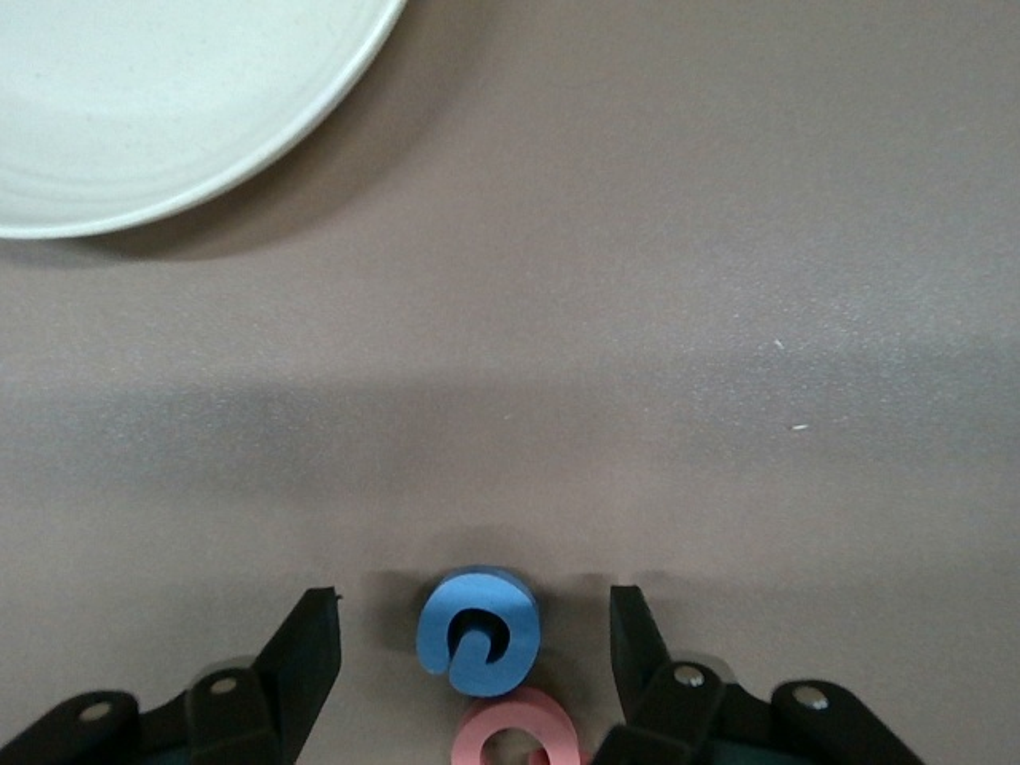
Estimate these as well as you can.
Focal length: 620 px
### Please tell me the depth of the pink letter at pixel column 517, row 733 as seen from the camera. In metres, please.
It's about 0.164 metres away.

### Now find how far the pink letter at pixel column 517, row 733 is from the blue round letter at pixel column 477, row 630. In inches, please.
Approximately 1.3 inches.

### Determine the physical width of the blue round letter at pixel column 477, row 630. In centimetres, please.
3.1 centimetres, roughly.

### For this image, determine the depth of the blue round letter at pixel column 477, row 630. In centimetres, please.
Around 15.9 centimetres.

